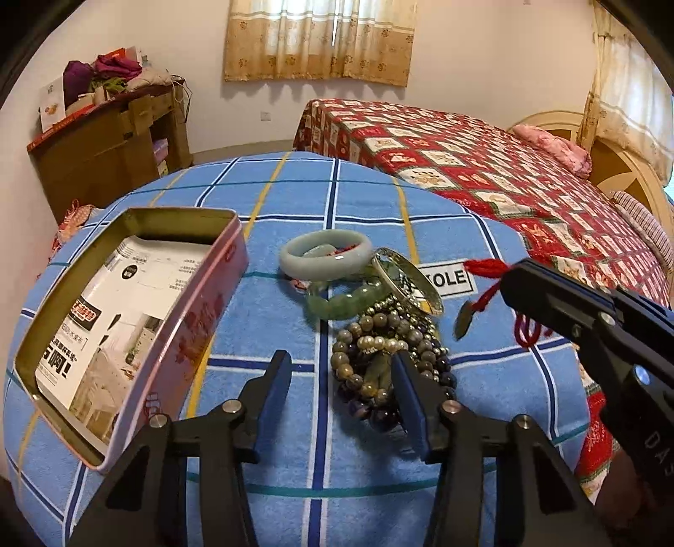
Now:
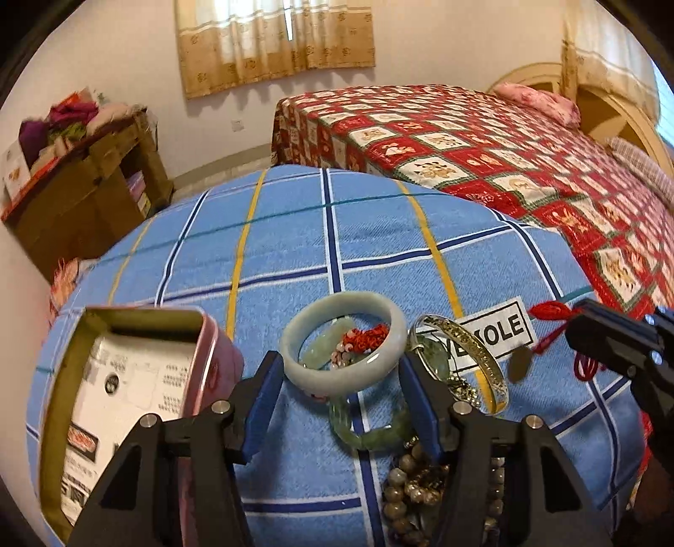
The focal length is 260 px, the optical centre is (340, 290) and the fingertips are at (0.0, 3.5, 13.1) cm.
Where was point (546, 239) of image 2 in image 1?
[500, 228]
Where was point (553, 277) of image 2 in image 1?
[499, 251]
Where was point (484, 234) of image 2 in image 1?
[448, 216]
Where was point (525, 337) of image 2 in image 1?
[466, 286]
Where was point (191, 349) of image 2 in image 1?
[210, 246]
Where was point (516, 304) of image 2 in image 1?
[462, 263]
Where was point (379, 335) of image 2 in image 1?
[350, 248]
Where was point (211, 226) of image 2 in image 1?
[240, 180]
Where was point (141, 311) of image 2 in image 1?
[182, 210]
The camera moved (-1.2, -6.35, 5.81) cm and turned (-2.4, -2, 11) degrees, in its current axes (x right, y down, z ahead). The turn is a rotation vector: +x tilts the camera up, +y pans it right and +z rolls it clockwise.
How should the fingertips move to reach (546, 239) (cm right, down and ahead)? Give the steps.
Same point in image 1: (500, 228)
Lens distortion: too large to triangulate
Depth by eye ≈ 16.3 cm
Right of the camera ≈ 17.2 cm
Down from the camera ≈ -4.2 cm
Offset = (right, down, depth) - fingertips = (17.2, -4.2, 16.3) - (0.0, 3.5, 13.1) = (17.2, -7.7, 3.2) cm
Between the fingers? no
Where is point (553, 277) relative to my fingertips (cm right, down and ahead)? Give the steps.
Same point in image 1: (499, 251)
Lens distortion: too large to triangulate
Depth by eye ≈ 14.6 cm
Right of the camera ≈ 16.1 cm
Down from the camera ≈ -1.0 cm
Offset = (right, down, depth) - fingertips = (16.1, -1.0, 14.6) - (0.0, 3.5, 13.1) = (16.1, -4.5, 1.5) cm
Between the fingers? no
